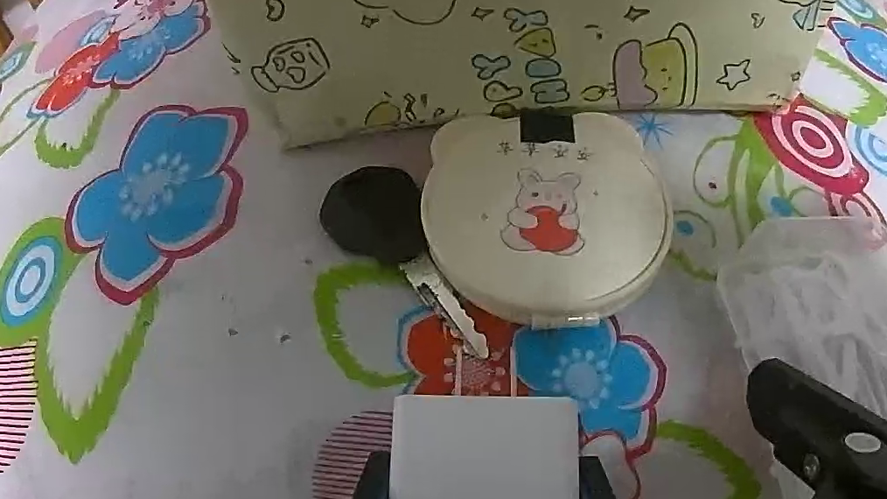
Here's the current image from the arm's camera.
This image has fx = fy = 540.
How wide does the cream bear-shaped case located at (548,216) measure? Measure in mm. That'd be about 73mm.
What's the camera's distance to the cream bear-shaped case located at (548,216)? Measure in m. 0.149m or so.
